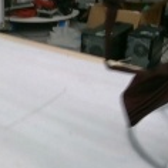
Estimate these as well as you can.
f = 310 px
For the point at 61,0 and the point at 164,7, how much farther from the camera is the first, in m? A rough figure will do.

0.5

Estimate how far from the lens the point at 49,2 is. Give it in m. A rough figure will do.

3.1

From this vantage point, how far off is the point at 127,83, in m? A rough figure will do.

0.4

